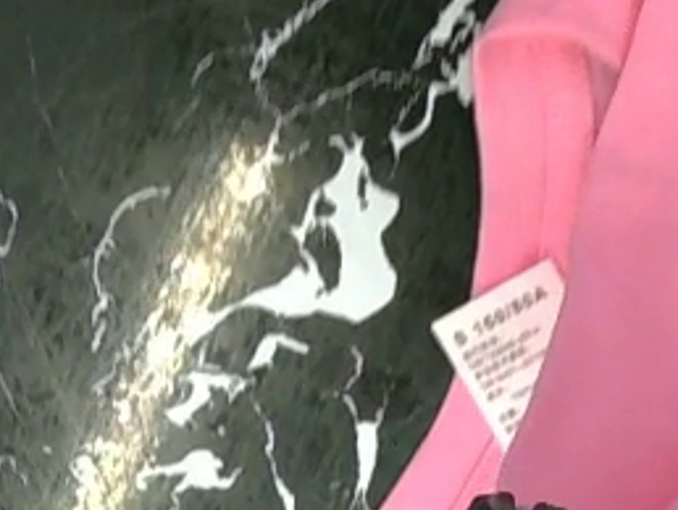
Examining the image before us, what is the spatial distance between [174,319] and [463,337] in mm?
65

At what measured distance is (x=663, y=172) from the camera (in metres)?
0.218

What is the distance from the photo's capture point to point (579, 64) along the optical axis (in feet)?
0.721

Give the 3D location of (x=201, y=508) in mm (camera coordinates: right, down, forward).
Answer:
(-32, 60, 245)

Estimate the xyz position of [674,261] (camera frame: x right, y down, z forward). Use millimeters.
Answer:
(73, 1, 219)

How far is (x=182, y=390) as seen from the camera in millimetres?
242

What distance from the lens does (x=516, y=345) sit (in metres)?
0.230

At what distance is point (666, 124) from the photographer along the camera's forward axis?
21.8cm

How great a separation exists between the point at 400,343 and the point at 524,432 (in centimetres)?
3.5

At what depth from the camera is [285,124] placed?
23.4 centimetres

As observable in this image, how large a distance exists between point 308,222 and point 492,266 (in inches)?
1.64

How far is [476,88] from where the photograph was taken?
22.4 centimetres

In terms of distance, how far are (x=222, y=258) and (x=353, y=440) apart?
5.0 cm

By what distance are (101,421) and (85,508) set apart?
0.071 ft

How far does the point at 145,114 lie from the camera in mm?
238

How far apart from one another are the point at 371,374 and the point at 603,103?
79mm

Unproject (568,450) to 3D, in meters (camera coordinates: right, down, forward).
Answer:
(0.052, 0.044, 0.226)

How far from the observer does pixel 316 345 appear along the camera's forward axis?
0.780 ft
